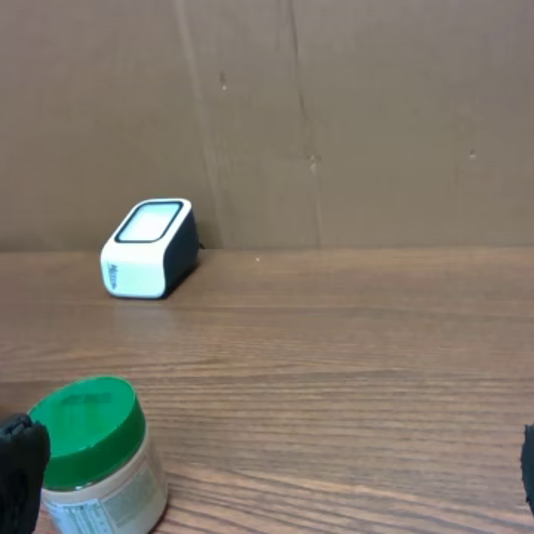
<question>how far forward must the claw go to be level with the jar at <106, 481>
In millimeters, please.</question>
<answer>114 millimeters</answer>
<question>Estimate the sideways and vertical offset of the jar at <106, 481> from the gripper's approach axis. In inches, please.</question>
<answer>Left by 4 inches / down by 6 inches</answer>
